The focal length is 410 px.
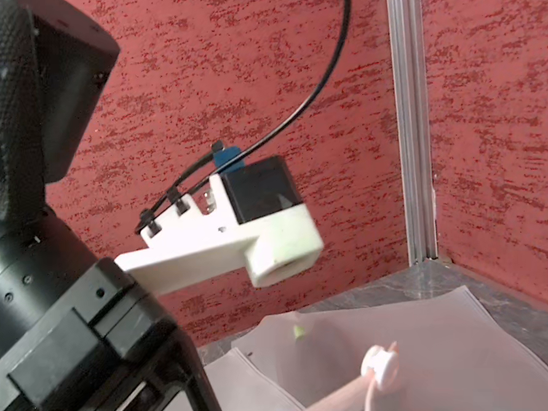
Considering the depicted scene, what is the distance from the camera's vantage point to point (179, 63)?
0.592 meters

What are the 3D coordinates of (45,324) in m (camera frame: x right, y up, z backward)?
(-0.072, -0.035, -0.118)

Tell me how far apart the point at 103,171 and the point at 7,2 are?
1.541 feet

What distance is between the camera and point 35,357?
11.4 cm

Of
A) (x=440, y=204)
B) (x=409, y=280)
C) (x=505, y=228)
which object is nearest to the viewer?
(x=505, y=228)

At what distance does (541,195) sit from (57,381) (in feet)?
1.986

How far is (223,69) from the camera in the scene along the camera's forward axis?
0.617 metres

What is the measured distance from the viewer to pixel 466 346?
20.24 inches

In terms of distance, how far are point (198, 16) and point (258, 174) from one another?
18.85 inches

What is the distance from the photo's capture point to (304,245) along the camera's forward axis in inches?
6.84

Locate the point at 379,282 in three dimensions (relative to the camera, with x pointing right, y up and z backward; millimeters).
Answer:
(166, -119, -699)

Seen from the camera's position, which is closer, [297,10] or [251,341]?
[251,341]

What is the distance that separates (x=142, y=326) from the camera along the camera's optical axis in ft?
0.409

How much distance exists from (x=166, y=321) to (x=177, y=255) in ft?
0.105

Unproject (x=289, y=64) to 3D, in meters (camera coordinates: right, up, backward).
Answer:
(0.017, 0.190, -0.653)

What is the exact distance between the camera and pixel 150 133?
59.3 centimetres

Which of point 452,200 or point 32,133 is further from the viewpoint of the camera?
point 452,200

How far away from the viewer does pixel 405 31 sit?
0.689 meters

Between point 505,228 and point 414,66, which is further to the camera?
point 414,66

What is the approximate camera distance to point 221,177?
0.587 feet

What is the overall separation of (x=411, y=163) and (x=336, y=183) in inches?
4.87

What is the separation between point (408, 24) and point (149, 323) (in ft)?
2.193

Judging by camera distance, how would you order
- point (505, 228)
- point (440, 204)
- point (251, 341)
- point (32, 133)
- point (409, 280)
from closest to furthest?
1. point (32, 133)
2. point (251, 341)
3. point (505, 228)
4. point (409, 280)
5. point (440, 204)
